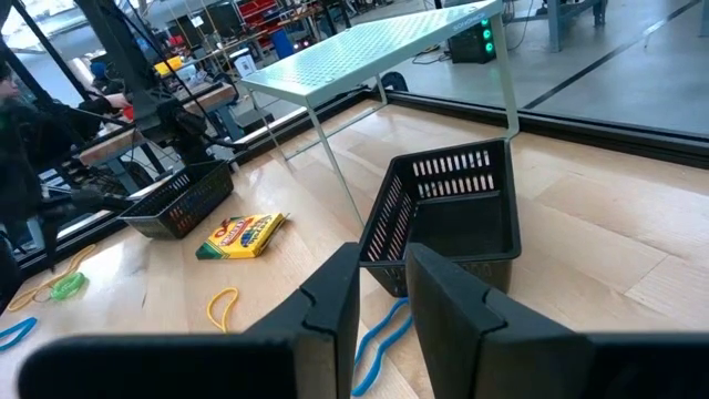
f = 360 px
Operator: Lateral offset direction of the black basket @ (x=444, y=208) relative to the TCP: left or right?
Robot: Right
Operator: What forward distance along the gripper's axis separates the fingertips from the black basket @ (x=444, y=208)?
Robot: 23.6 cm
